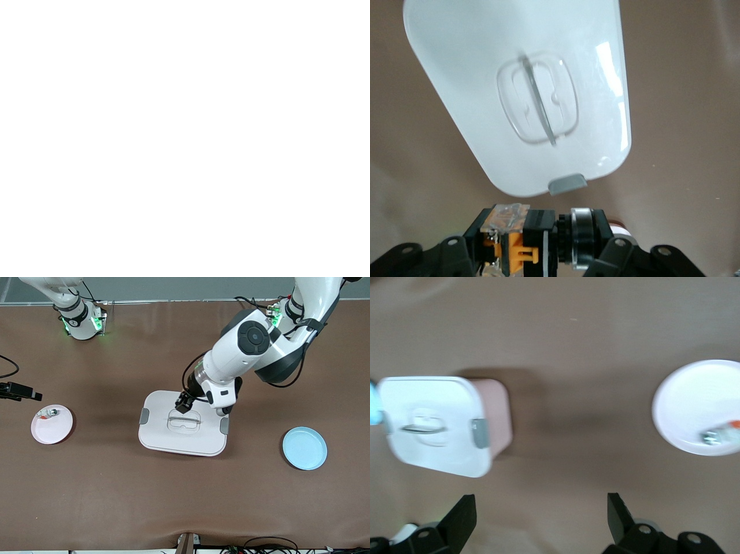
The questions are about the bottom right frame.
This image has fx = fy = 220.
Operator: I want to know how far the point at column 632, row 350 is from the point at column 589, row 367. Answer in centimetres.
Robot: About 9.5 centimetres, straight-line.
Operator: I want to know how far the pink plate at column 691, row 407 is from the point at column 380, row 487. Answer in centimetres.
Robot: About 128.0 centimetres, straight-line.
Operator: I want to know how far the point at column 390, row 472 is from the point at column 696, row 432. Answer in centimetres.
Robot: About 113.8 centimetres, straight-line.
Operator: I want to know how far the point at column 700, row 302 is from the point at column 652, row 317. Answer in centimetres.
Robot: About 7.9 centimetres, straight-line.
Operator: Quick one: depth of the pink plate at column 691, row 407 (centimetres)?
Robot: Around 43.5 centimetres.
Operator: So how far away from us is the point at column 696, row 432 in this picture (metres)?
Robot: Maybe 0.444 metres.
